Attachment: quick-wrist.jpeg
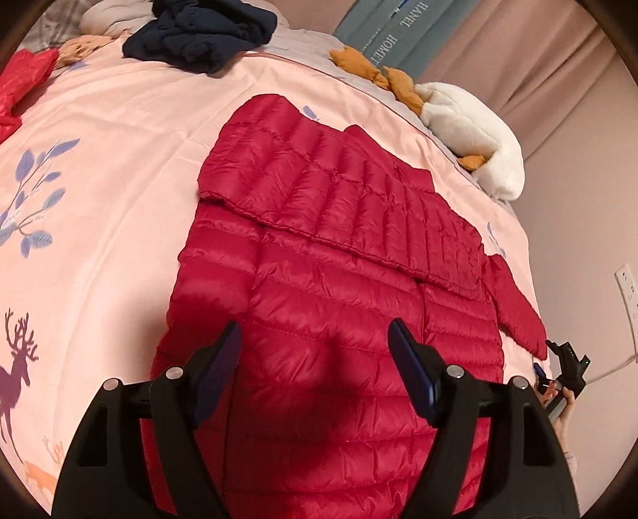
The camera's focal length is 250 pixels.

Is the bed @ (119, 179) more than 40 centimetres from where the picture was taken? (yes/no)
no
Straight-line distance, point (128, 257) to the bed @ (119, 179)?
10 centimetres
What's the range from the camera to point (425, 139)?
52 centimetres
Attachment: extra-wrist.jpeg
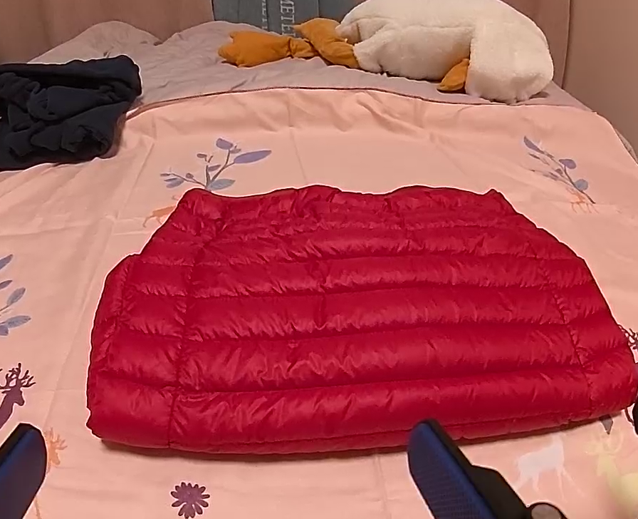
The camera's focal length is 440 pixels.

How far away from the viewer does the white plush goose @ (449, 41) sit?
83 centimetres
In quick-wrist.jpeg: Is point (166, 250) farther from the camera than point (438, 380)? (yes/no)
yes
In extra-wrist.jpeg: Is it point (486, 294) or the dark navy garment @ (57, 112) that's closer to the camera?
point (486, 294)
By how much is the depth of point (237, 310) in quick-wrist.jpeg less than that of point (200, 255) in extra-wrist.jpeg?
20 centimetres
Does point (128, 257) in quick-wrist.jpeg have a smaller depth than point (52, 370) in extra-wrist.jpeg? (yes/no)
yes
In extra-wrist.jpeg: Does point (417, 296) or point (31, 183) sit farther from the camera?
point (31, 183)
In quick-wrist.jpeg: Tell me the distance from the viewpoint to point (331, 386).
16 centimetres
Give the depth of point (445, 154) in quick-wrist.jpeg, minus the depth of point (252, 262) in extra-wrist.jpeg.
22 centimetres
